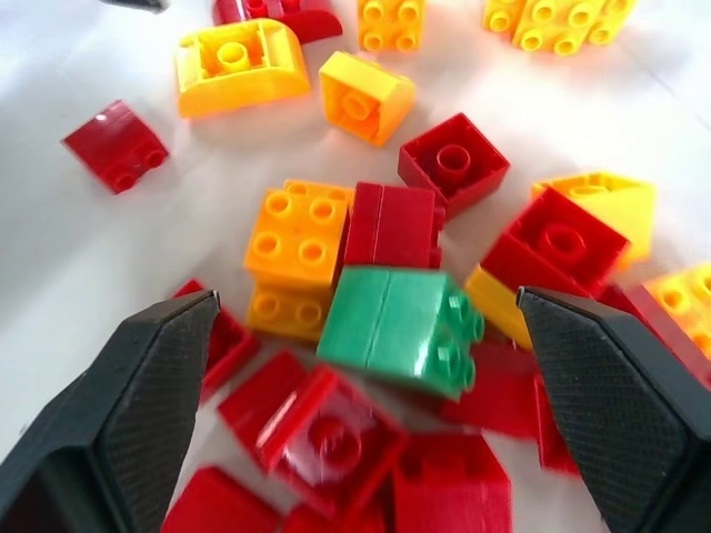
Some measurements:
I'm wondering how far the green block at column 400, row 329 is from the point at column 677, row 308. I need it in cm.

8.7 centimeters.

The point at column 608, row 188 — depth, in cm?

15.4 centimeters.

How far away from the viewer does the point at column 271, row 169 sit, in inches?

7.2 inches.

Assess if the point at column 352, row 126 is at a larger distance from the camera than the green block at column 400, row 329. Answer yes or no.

Yes.

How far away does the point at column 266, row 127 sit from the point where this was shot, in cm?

19.1 centimeters.

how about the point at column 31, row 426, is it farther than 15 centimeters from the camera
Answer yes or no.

No.

